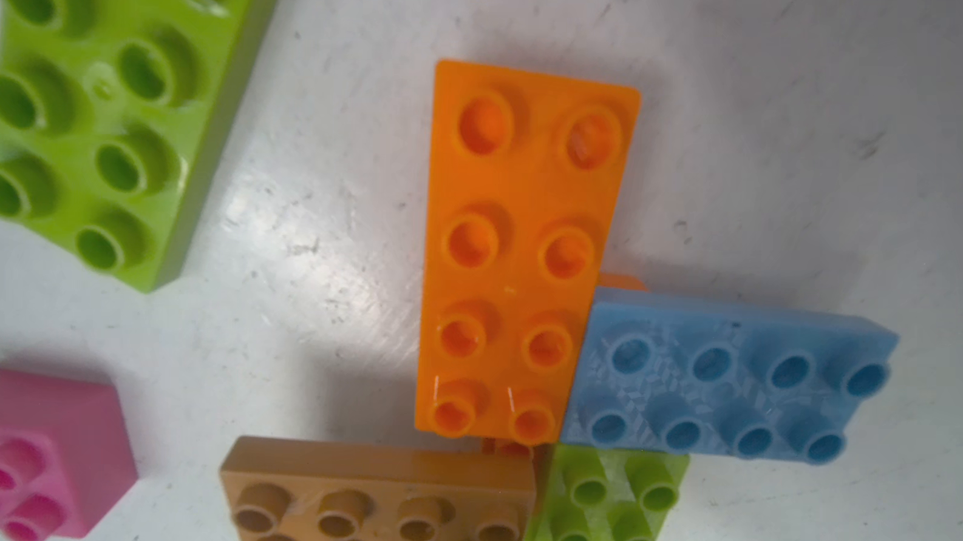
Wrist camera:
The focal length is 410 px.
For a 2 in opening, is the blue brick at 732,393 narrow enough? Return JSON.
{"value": true}
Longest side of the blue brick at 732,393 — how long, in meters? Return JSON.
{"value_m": 0.061}
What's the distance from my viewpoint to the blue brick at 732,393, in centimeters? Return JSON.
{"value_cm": 8.7}
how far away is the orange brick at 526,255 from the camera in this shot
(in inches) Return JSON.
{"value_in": 3.0}
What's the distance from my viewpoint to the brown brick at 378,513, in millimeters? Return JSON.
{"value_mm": 91}
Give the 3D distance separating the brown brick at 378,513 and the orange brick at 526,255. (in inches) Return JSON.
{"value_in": 2.4}
